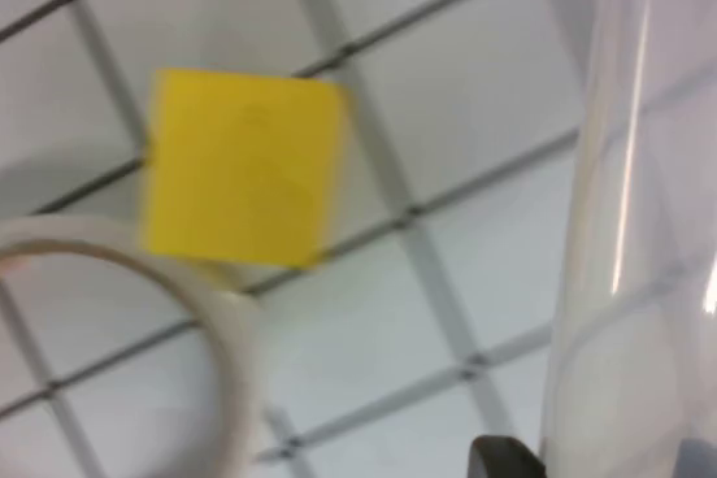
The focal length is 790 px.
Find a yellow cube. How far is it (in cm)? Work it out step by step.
Pixel: (244, 144)
Edge pixels: (149, 159), (335, 176)
Size in pixels = sqrt((335 - 149)^2 + (176 - 159)^2) = 187 px
Actual size ≈ 3.6 cm
Distance = focal length * actual size / size in pixels = 790 * 3.6 / 187 = 15.2 cm
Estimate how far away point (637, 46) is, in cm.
17.1
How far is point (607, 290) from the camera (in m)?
0.178
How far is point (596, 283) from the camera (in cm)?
17.9
